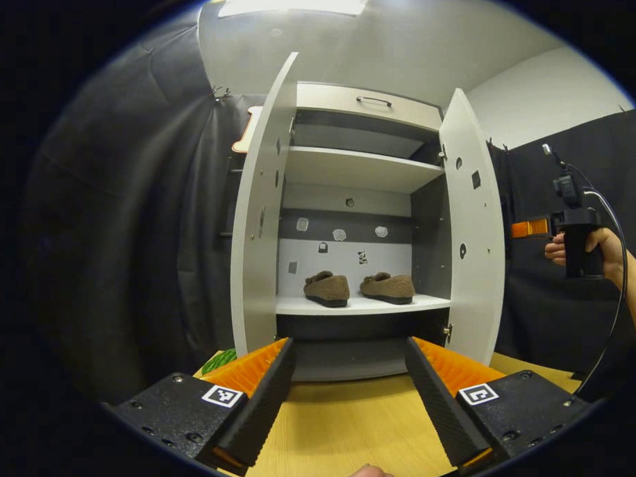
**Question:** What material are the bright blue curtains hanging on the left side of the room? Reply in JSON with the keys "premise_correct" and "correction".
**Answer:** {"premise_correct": false, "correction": "The hanging material on the left is black, not bright blue."}

**Question:** Identify whichever of the spot at pixel [423, 195] and the cabinet shelf at pixel [360, 305] lies farther from the camera. Return JSON.
**Answer:** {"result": "spot at pixel [423, 195]"}

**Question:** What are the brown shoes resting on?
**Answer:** A white cabinet shelf

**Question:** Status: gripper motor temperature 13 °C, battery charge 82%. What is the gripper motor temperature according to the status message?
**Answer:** 13 °C

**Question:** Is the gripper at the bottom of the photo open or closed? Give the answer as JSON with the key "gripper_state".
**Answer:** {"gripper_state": "open"}

